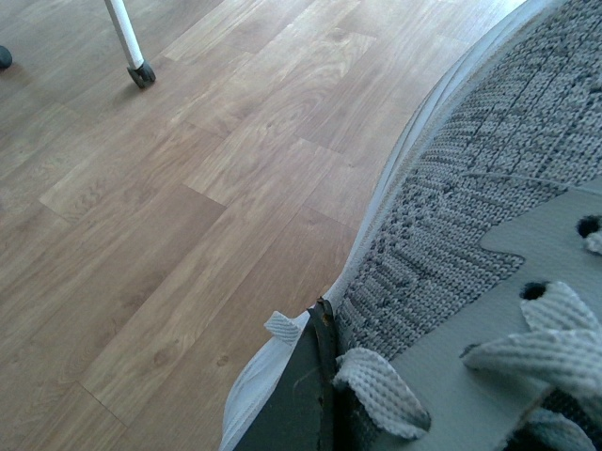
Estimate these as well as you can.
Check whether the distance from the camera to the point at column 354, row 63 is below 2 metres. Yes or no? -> Yes
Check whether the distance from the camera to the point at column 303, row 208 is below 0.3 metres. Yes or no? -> No
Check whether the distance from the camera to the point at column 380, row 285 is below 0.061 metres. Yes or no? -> No
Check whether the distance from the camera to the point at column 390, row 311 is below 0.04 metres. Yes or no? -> No
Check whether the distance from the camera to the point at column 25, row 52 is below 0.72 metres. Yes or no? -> No
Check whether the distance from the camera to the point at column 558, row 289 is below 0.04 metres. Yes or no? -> No
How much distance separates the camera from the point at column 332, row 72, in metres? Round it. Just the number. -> 0.81
